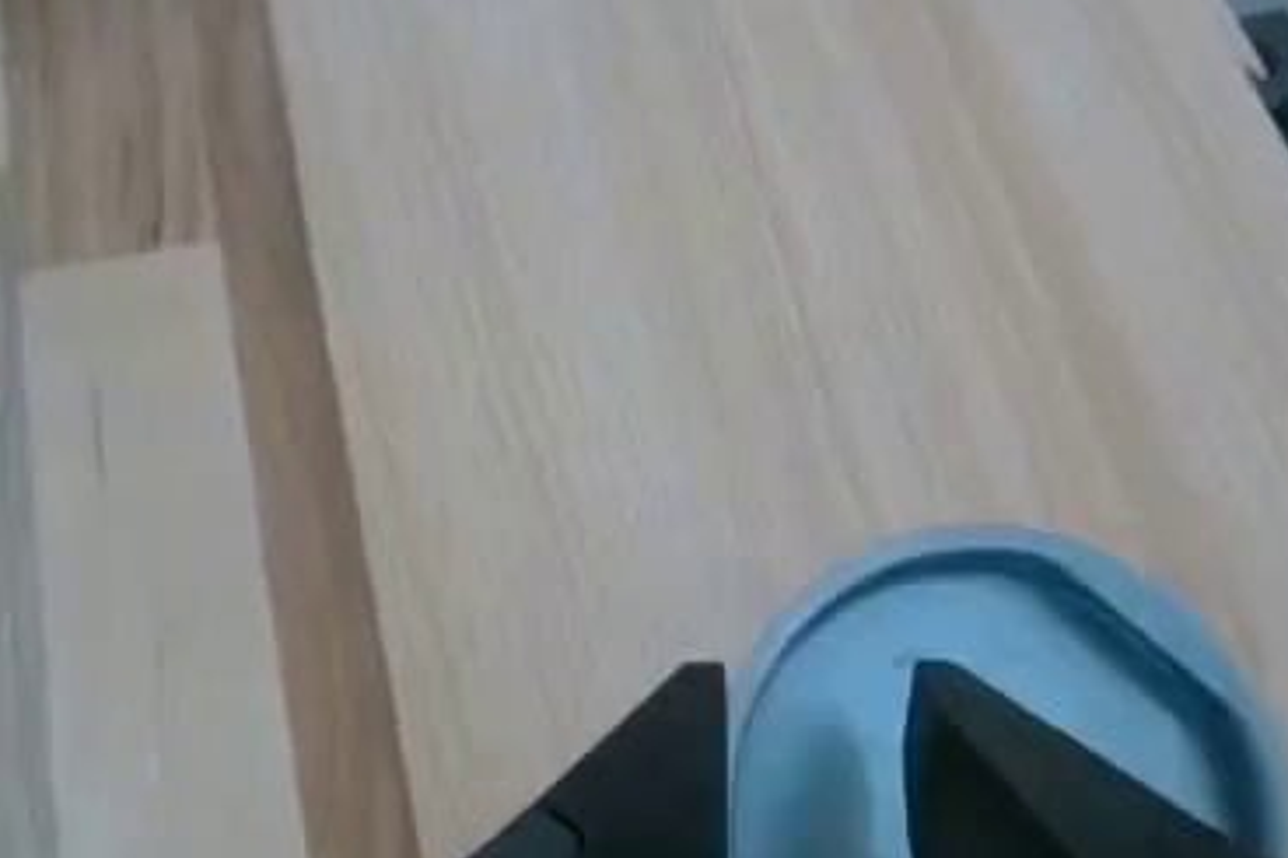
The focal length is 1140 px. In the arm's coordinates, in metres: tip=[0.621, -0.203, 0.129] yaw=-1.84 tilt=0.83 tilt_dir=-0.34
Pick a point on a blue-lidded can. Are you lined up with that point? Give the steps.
Blue-lidded can: at (845, 831)
Going straight down, the gripper lands at: (782, 789)
Error right in the picture ≈ 0.007 m
Error up in the picture ≈ -0.004 m
Picture right, in the arm's axes = (cos(yaw), sin(yaw)) = (cos(-1.84), sin(-1.84)) = (-0.266, -0.964)
Picture up, in the arm's axes = (-sin(yaw), cos(yaw)) = (0.964, -0.266)
Move = error right * picture right + error up * picture up = 0.007 * (-0.266, -0.964) + (-0.004) * (0.964, -0.266) = (-0.006, -0.006) m
Target = tip + move = (0.621, -0.203) + (-0.006, -0.006) = (0.615, -0.209) m
Distance to move = sqrt((-0.006)^2 + (-0.006)^2) = 0.008 m
Lined up (within 0.02 m)? 0.008 < 0.02, so yes
